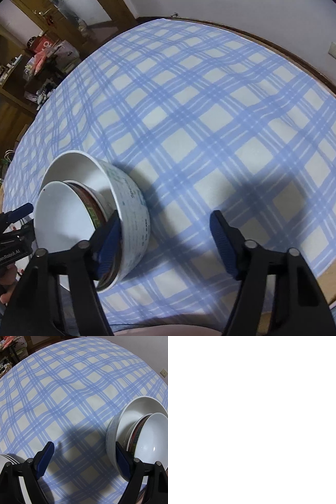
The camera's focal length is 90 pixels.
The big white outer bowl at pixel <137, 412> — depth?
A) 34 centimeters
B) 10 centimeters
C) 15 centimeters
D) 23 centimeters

C)

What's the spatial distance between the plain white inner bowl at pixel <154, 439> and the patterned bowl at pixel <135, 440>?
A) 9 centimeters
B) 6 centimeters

A)

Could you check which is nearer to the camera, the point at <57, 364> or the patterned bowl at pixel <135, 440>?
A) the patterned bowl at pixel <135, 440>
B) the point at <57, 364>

A)

